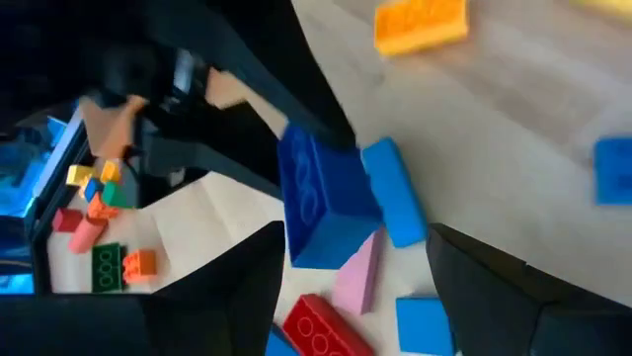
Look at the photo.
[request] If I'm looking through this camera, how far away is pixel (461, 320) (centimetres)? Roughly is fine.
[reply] About 8 centimetres
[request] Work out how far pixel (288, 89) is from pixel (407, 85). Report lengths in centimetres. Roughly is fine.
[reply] About 16 centimetres
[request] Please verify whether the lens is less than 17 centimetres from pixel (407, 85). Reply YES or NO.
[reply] NO
